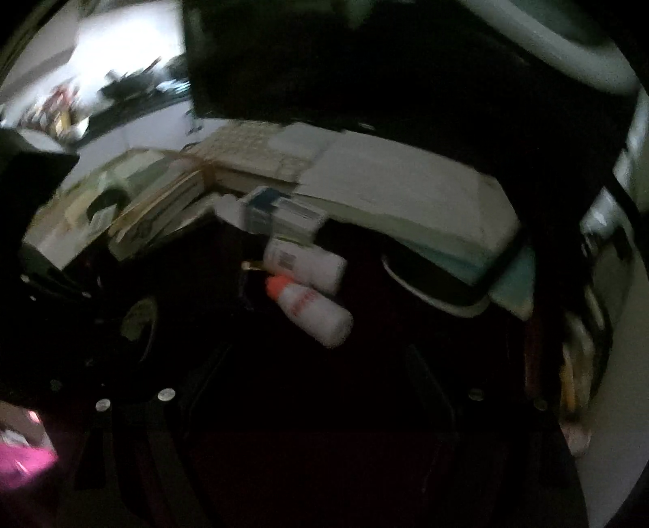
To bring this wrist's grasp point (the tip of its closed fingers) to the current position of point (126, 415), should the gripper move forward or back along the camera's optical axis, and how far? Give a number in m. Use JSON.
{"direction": "back", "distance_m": 0.074}

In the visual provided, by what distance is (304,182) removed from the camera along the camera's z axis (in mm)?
240

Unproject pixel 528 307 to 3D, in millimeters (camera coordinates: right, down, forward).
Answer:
(164, 24, 147)

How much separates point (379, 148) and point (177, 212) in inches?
9.65

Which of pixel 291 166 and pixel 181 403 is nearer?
pixel 181 403

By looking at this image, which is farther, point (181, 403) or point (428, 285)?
point (428, 285)

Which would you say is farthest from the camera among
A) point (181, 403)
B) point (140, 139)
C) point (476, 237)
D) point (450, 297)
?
point (140, 139)

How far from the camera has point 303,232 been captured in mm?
196

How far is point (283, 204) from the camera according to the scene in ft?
0.686

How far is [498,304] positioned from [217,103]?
0.504 metres

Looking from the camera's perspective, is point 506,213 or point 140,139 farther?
point 140,139

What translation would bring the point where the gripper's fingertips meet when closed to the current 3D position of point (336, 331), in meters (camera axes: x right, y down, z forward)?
(0.008, -0.004, 0.017)

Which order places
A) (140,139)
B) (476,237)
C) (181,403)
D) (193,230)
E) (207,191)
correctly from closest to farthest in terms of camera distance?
(181,403), (476,237), (193,230), (207,191), (140,139)

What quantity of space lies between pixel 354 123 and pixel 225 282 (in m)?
0.270

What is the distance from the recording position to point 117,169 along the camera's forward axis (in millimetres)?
247

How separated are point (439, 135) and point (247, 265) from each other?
10.83 inches

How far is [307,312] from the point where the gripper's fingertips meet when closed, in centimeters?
3.0

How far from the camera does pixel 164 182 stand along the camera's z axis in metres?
0.226

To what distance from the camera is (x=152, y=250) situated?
0.649 ft

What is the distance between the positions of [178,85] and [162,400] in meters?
1.372

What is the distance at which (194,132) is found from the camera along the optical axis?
983mm

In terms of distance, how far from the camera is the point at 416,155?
26.5 centimetres

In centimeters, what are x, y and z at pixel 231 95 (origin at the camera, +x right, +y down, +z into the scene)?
(-15.2, -30.8, 32.5)

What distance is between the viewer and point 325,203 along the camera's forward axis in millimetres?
224

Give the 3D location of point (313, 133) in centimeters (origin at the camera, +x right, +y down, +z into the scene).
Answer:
(-1.1, -19.3, 29.9)

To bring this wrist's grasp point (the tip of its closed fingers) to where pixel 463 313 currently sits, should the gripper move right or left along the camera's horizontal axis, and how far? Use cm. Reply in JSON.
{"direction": "right", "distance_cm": 10.1}

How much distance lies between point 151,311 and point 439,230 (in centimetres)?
24.3
